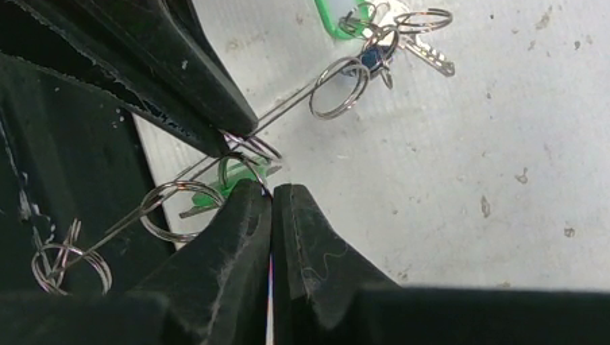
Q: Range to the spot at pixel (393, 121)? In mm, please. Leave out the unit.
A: 295
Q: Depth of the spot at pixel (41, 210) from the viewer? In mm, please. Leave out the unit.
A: 298
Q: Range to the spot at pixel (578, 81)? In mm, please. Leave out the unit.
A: 294
